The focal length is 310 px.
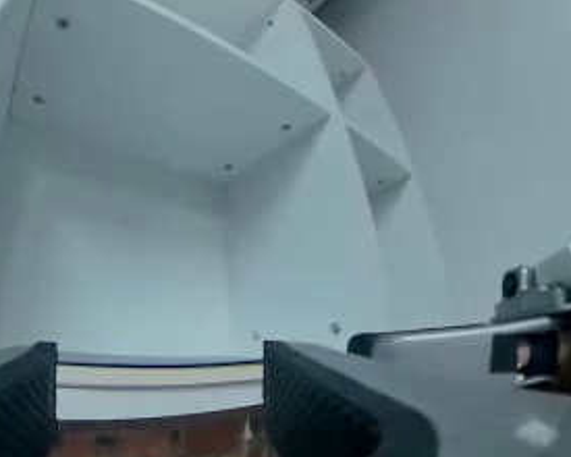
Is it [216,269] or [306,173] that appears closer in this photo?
[306,173]

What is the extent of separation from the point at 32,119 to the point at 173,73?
214 millimetres

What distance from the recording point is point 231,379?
0.177 m

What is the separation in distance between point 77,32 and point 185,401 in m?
0.331

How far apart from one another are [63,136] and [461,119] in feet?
3.467

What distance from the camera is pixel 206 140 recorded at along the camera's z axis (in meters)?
0.436

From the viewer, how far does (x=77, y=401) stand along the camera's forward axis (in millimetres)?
112

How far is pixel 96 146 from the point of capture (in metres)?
0.388

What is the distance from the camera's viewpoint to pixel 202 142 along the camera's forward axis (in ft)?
1.435

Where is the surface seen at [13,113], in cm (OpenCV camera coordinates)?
(-34.6, -15.0, 28.7)

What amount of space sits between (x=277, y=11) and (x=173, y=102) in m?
0.373

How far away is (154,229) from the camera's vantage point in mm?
434

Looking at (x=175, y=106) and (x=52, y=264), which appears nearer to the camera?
(x=52, y=264)

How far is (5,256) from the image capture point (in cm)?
26.1

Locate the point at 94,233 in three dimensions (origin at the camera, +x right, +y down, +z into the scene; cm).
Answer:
(-24.5, 1.2, 35.7)

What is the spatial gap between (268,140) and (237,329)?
291 millimetres

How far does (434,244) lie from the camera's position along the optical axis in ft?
2.016

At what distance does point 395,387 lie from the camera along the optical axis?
65mm

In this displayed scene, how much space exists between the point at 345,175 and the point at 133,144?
11.89 inches

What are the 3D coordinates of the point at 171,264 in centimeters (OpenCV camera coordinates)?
(-16.3, 5.6, 43.9)

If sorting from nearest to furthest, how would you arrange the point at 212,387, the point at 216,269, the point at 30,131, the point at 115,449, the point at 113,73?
the point at 212,387 → the point at 113,73 → the point at 30,131 → the point at 115,449 → the point at 216,269

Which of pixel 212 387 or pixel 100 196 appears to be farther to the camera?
pixel 100 196

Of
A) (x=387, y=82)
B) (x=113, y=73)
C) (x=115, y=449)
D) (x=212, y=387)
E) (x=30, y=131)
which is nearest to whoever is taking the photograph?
(x=212, y=387)
